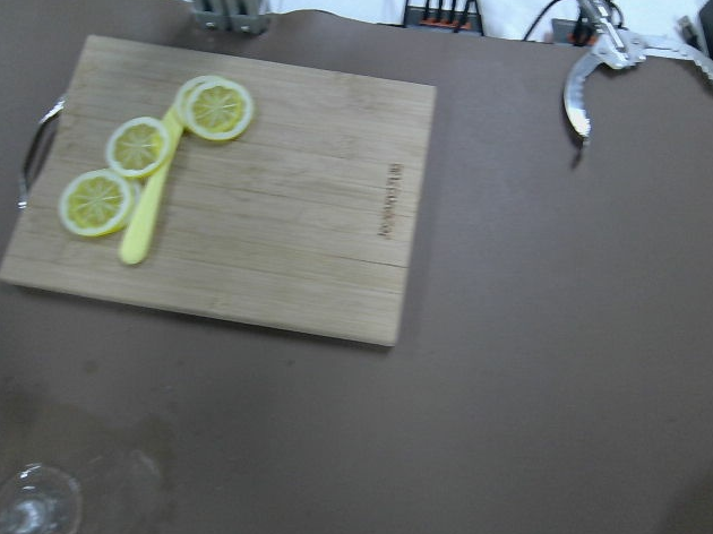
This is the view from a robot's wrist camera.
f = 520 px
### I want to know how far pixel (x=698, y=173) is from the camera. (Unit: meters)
0.466

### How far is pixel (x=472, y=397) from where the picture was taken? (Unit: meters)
0.413

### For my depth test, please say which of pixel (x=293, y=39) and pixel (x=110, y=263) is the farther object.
pixel (x=293, y=39)

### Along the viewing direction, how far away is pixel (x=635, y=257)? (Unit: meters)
0.445

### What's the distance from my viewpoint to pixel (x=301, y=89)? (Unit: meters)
0.473

